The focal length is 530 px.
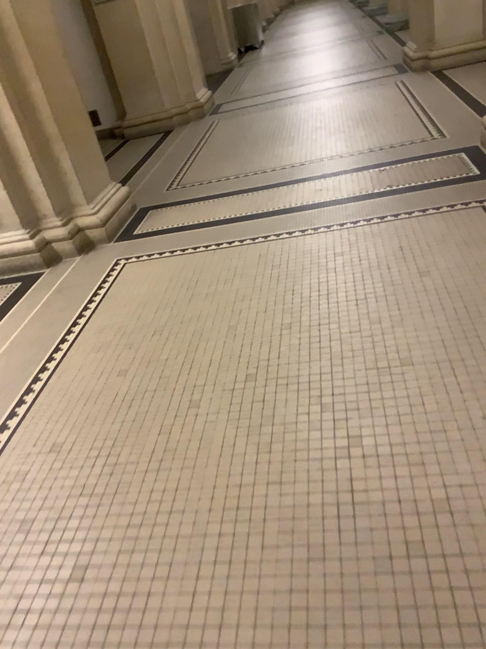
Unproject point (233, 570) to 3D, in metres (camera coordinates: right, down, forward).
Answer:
(-0.02, 0.70, 1.47)

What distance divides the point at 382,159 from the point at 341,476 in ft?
10.4

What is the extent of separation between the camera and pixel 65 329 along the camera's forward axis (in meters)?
2.92

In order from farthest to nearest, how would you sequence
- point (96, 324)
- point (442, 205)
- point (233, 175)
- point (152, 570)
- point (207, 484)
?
point (233, 175) > point (442, 205) > point (96, 324) > point (207, 484) > point (152, 570)

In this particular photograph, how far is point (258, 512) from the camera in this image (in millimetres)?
1611

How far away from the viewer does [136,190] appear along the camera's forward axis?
488 cm

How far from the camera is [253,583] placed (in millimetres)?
1421

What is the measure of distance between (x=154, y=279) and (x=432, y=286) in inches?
63.5

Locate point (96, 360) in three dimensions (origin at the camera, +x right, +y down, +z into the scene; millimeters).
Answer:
(-703, 205, 2570)

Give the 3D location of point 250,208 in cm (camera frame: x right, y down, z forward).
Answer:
(7, -81, 392)

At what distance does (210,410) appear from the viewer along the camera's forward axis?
206cm

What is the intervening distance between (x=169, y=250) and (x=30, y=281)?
101 cm

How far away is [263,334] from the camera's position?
2436 millimetres

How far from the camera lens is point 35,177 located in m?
3.67

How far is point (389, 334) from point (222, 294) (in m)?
0.99

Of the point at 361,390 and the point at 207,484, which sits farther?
the point at 361,390

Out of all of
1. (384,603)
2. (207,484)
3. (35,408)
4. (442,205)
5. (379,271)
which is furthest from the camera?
(442,205)

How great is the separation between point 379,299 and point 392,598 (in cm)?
143

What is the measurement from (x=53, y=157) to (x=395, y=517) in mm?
3255

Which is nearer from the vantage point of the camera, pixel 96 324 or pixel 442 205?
pixel 96 324

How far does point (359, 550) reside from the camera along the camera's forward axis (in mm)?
1432

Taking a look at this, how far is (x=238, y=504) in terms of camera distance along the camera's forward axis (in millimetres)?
1653

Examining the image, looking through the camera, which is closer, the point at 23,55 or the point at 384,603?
the point at 384,603
